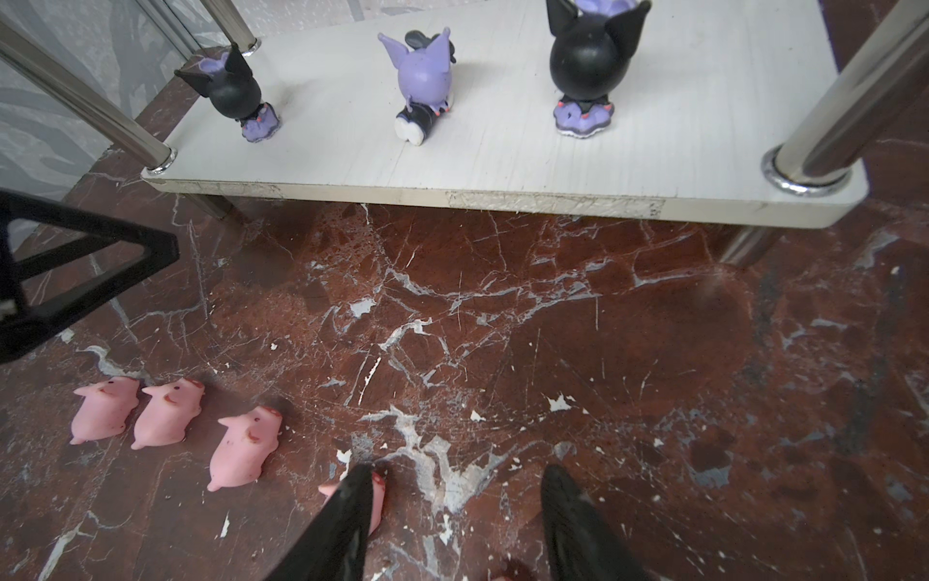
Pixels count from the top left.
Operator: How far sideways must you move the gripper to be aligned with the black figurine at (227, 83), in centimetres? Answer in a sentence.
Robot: The side-to-side move that centers the gripper on the black figurine at (227, 83) is 16.7cm left.
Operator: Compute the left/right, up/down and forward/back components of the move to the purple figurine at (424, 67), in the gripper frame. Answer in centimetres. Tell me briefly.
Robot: Move the gripper 2.0cm left, 11.4cm up and 17.3cm forward.
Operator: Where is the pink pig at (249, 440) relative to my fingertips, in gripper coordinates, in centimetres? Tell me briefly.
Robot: It's 12.8cm left, 7.9cm down and 8.0cm forward in the gripper's frame.
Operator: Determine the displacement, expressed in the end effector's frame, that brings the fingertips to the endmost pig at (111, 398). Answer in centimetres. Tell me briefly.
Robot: It's 26.8cm left, 9.3cm down and 12.8cm forward in the gripper's frame.
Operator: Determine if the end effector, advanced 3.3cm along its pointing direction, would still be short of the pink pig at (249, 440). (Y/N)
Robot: Y
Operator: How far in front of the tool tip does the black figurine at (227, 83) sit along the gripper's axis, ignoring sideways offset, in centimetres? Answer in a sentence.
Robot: Counting only the direction the gripper points, the black figurine at (227, 83) is ahead of the jaw tips by 21.2cm.
